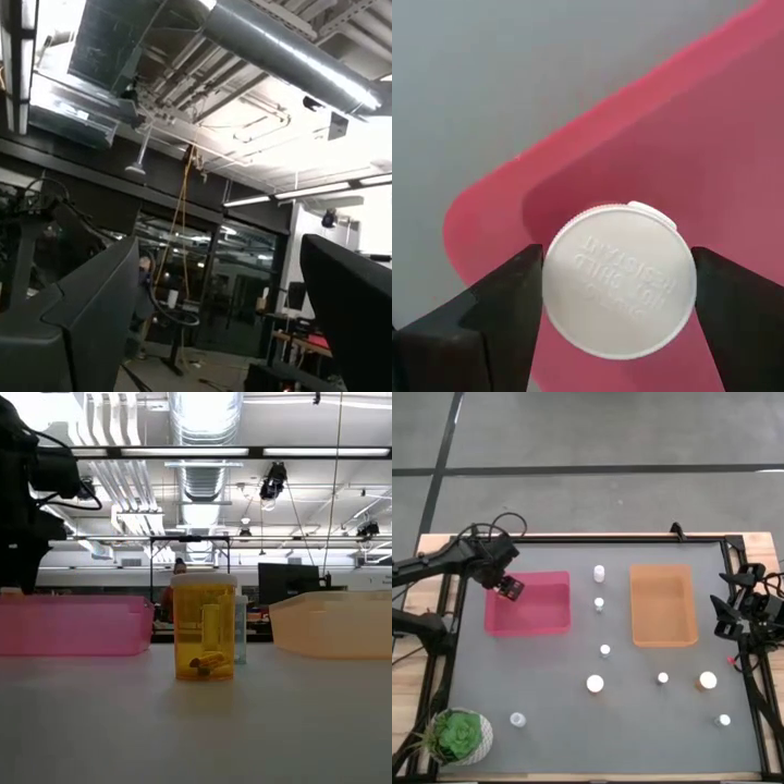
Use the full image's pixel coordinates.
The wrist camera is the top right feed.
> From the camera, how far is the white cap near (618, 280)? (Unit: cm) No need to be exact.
Approximately 10 centimeters.
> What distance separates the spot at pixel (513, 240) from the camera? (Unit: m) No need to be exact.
That's 0.19 meters.
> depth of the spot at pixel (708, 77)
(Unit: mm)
Estimated at 177 millimeters.
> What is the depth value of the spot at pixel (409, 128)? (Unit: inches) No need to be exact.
I'd estimate 7 inches.
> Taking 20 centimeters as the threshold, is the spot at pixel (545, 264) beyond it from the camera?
no
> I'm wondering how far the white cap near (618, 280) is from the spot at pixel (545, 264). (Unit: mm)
Just about 21 millimeters.
